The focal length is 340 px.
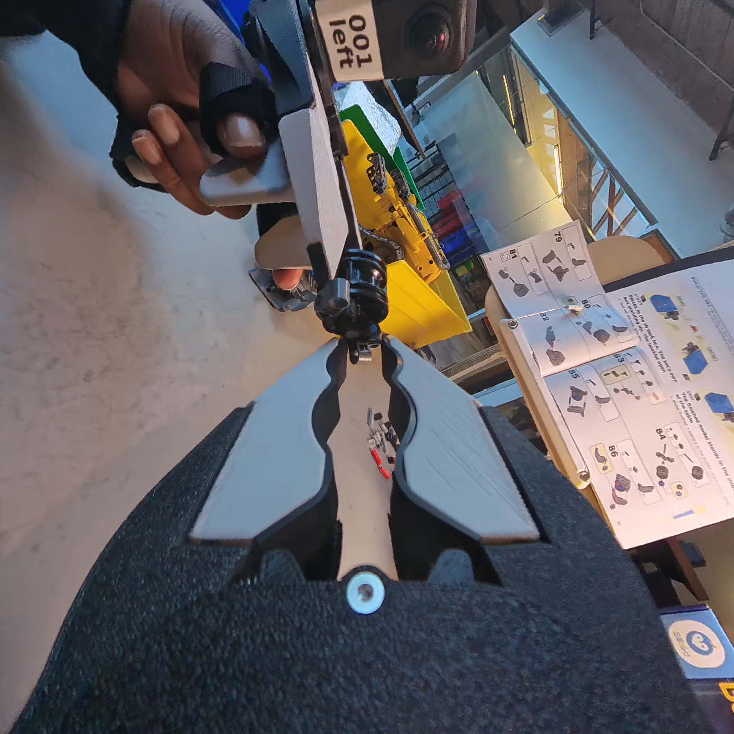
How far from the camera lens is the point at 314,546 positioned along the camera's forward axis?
7.4 cm

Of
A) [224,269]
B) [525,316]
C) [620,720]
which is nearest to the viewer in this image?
[620,720]

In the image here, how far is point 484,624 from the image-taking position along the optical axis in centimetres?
4.8

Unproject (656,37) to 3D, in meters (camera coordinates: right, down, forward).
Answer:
(3.181, -3.627, 3.779)

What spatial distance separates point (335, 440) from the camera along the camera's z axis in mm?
296

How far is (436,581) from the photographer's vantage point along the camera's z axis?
0.06 meters

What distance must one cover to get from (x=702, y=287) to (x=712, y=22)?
195.39 inches

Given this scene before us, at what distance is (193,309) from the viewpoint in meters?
0.23

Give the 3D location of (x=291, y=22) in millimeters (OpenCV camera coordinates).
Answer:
(-28, -129, 129)

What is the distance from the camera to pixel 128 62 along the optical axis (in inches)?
6.74

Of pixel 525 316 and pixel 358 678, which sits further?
pixel 525 316

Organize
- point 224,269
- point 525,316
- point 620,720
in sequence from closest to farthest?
point 620,720, point 224,269, point 525,316

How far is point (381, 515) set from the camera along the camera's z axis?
0.31 meters

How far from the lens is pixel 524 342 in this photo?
41.2cm

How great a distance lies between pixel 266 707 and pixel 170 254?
0.25 metres

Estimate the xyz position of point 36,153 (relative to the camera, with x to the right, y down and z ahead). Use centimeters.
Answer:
(-17.3, -11.1, 18.1)

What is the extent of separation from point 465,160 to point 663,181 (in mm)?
2408

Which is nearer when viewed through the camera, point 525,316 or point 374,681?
point 374,681

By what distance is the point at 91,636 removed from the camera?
0.163 ft

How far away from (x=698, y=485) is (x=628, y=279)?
0.832 ft

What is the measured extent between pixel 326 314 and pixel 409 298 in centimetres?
30.2

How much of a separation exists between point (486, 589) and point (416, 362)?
7.2 centimetres
